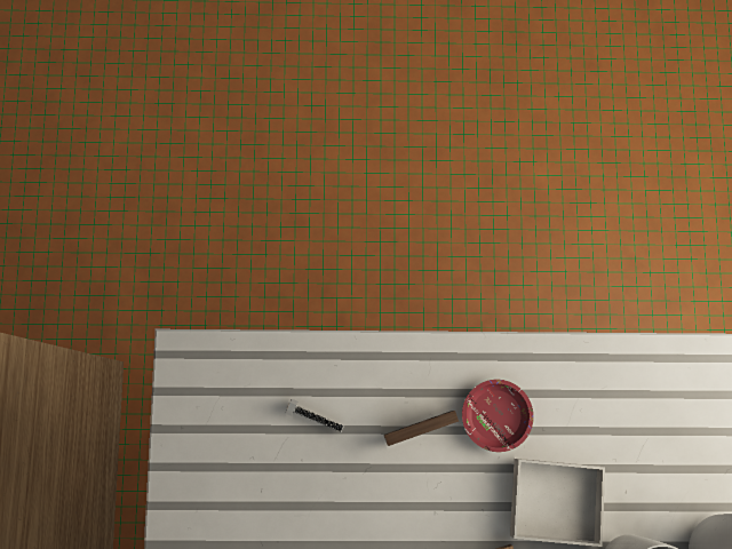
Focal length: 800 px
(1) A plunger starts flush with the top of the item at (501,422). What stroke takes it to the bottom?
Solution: around 0.8 centimeters
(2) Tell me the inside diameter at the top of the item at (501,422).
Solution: around 5.8 centimeters
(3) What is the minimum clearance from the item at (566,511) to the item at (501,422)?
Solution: around 0.9 centimeters
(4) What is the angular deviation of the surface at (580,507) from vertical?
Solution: around 90 degrees
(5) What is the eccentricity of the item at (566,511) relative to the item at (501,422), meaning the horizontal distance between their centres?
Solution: around 9.3 centimeters
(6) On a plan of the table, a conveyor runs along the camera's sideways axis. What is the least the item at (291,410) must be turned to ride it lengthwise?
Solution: around 23 degrees
